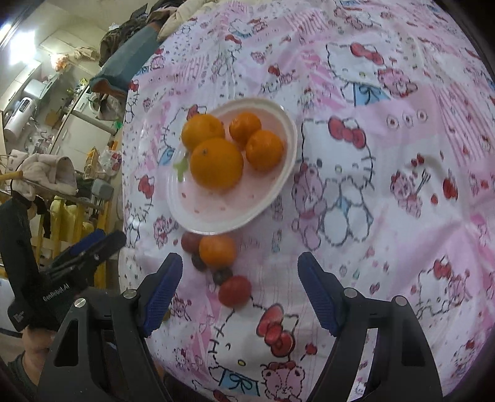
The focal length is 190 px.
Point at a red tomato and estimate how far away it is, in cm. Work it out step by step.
Position in the image: (234, 293)
Opposite edges: (219, 287), (250, 295)
Size in pixels = √((250 - 219)² + (295 - 287)²) = 32 px
Actual size ≈ 3.2 cm
Distance from the camera = focal length · actual size / size in pixels = 190 · 3.2 / 32 = 19.0 cm
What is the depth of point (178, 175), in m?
0.279
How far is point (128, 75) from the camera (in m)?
0.389
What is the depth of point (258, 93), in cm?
25.1
